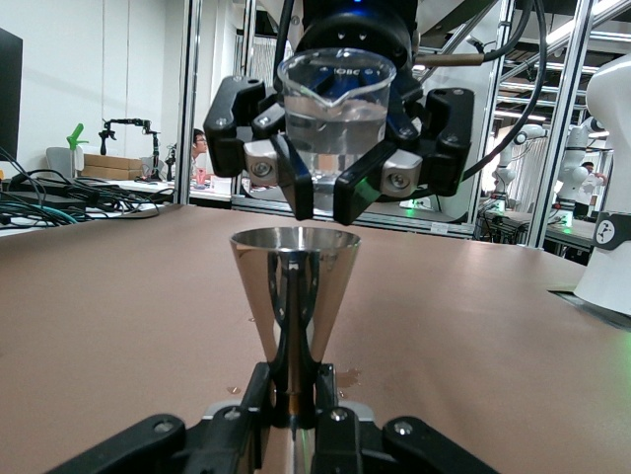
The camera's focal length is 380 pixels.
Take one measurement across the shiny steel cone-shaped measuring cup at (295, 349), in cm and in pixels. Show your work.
Real size ~ 7.3 cm
Edge pixels: (295, 227), (295, 428)
Size in pixels = 428 - 227 = 201 px
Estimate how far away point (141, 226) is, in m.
0.857
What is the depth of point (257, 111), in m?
0.252
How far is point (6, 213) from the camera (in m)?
0.752
